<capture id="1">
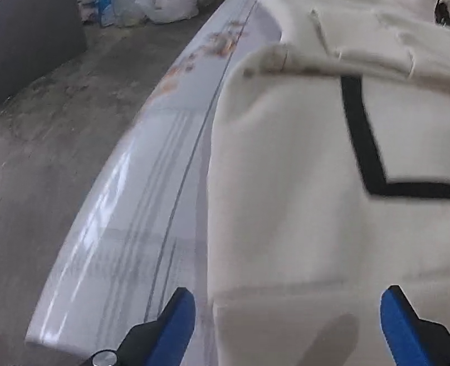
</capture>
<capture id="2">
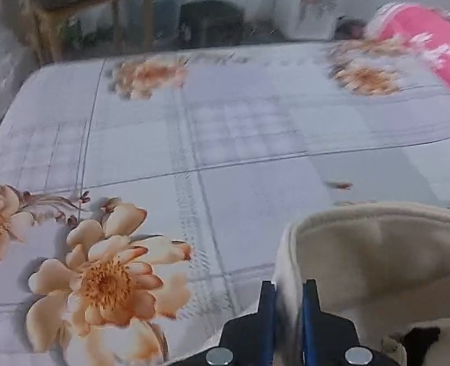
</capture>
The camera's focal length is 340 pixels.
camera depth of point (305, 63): 43.6 cm
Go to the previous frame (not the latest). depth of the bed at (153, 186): 18.5 cm
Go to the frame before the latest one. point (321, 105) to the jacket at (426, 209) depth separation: 5.6 cm
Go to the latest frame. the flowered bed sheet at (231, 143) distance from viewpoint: 31.1 cm
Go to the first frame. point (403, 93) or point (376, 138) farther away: point (403, 93)
